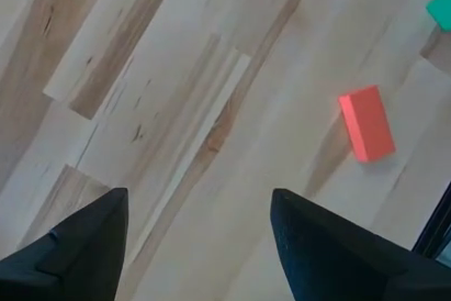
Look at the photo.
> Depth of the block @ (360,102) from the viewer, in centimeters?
It's about 30.3 centimeters away.
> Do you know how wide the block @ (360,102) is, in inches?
It measures about 1.3 inches.
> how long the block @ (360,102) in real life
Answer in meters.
0.063 meters.
